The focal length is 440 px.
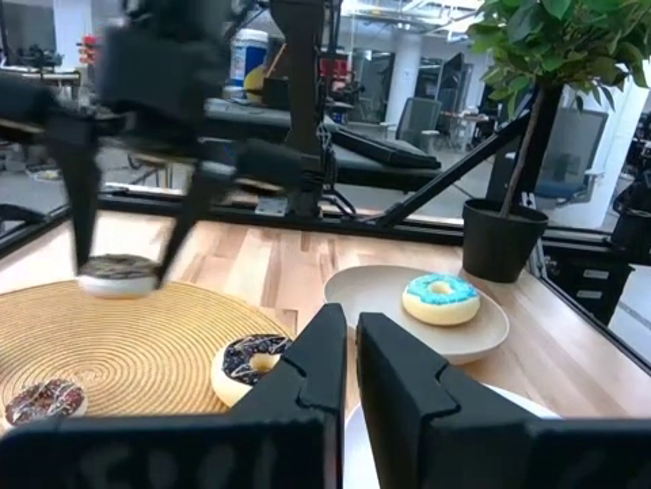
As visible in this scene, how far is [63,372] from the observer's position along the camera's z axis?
36.0 centimetres

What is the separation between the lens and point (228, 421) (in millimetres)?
34

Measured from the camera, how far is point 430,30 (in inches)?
174.77

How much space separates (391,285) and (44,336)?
0.404 meters

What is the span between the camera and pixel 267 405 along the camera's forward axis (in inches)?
2.36

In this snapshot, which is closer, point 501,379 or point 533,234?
point 501,379

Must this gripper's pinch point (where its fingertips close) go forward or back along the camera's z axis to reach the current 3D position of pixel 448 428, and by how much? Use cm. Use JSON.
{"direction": "back", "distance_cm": 5.5}

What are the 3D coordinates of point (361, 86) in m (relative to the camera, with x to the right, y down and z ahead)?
(0.357, -1.582, 4.417)

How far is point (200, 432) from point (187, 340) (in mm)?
424

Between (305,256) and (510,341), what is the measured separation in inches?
13.20

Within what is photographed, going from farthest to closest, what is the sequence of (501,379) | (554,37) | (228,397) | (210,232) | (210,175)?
1. (210,232)
2. (554,37)
3. (501,379)
4. (228,397)
5. (210,175)

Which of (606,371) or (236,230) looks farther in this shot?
(236,230)

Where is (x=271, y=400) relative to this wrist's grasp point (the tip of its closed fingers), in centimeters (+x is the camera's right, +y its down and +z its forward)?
(-1.5, 0.2, -4.8)

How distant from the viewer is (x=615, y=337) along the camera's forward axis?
56.8 centimetres

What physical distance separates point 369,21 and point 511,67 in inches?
170.00

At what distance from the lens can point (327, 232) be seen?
2.787 ft

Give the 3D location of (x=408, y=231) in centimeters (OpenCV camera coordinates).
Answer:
(16.2, -2.5, 86.1)

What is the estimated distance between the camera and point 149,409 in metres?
0.331

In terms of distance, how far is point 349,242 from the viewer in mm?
812

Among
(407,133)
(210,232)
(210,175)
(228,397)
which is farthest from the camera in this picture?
(407,133)

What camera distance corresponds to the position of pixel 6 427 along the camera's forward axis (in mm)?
294

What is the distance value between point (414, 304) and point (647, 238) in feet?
1.974

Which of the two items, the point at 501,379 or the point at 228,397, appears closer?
the point at 228,397

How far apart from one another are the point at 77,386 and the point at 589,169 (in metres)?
4.236

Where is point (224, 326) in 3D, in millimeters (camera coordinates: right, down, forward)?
(-108, 88, 465)

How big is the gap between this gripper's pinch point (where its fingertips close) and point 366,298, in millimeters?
459

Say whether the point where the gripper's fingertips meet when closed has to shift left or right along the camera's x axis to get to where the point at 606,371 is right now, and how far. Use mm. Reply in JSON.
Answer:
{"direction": "right", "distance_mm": 307}
